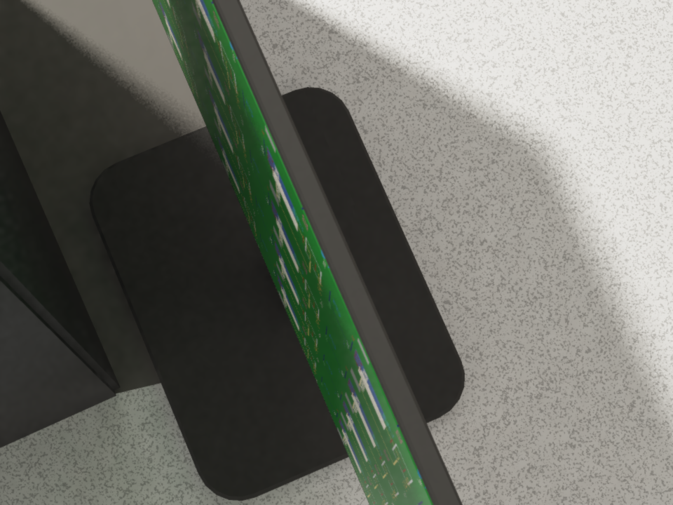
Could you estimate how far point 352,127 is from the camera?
38.10 inches

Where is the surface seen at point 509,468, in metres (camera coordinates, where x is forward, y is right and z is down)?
(0.938, 0.103, 0.129)

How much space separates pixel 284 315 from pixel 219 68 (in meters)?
0.332

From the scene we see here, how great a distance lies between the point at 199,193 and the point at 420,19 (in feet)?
0.591

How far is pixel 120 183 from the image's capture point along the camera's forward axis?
95.7cm

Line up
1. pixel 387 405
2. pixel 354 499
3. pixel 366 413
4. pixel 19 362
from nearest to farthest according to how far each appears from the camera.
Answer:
pixel 387 405, pixel 366 413, pixel 19 362, pixel 354 499

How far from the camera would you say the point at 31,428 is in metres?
0.919

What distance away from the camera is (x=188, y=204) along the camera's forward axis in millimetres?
956

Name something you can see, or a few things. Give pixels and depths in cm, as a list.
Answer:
- monitor [235, 304]: 94.4 cm

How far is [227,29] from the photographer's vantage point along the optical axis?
0.537 meters

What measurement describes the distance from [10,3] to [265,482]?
34.1 cm

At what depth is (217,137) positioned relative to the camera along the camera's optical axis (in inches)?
32.33

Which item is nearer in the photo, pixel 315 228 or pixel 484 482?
pixel 315 228

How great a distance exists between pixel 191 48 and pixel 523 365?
0.321 m

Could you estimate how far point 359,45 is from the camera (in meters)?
0.989

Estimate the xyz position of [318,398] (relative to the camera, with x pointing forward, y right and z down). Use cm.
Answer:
(93.3, -1.1, 8.7)

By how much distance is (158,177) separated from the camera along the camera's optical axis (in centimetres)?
95.9

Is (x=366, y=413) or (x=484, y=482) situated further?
(x=484, y=482)
